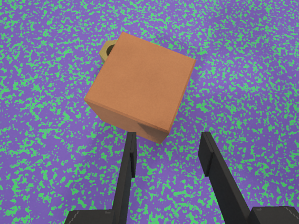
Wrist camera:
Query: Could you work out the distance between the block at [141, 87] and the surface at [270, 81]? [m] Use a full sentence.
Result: Taking depth into account, the block at [141, 87] and the surface at [270, 81] are 0.146 m apart.
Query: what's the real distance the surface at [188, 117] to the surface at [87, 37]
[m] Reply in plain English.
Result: Straight-line distance, the surface at [188, 117] to the surface at [87, 37]: 0.129 m.
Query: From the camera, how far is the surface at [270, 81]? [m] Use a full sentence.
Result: Looking through the camera, the surface at [270, 81] is about 0.174 m away.
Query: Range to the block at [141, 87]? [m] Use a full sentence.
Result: In this image, the depth of the block at [141, 87] is roughly 0.107 m.
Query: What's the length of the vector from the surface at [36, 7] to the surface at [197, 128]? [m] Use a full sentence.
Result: The distance of the surface at [36, 7] from the surface at [197, 128] is about 0.204 m.
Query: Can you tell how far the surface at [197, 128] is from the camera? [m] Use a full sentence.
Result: The scene depth at the surface at [197, 128] is 0.157 m.
